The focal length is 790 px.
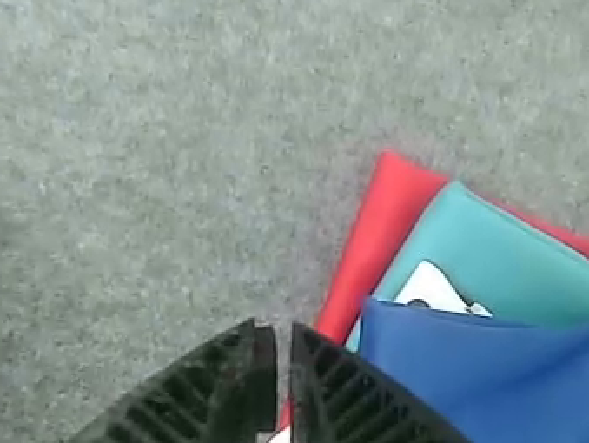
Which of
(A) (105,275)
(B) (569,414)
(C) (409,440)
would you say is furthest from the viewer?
(A) (105,275)

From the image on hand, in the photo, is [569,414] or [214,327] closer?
[569,414]

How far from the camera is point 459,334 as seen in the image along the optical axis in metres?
0.266

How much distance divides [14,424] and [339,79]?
0.630ft

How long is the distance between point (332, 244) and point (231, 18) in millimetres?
106

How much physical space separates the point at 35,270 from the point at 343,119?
0.462 feet

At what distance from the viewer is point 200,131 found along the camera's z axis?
0.332 metres

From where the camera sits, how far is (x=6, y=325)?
1.011 ft

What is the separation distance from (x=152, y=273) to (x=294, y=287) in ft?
0.190

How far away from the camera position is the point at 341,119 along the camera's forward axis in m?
0.342

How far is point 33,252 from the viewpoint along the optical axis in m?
0.315

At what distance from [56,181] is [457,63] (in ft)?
0.591

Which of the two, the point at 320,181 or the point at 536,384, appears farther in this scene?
the point at 320,181

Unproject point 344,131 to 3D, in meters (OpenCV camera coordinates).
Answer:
(0.022, -0.039, 0.341)

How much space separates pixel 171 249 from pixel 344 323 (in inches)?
3.02

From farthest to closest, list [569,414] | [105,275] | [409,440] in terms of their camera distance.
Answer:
[105,275]
[569,414]
[409,440]

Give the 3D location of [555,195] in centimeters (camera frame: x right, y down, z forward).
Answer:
(11.7, -1.2, 35.0)

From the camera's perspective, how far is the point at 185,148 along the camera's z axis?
0.330 m

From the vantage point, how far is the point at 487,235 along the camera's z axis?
310 millimetres

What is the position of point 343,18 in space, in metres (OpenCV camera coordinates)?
(0.022, -0.090, 0.350)

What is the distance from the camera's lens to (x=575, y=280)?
0.306 metres

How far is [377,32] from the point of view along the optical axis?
13.82 inches
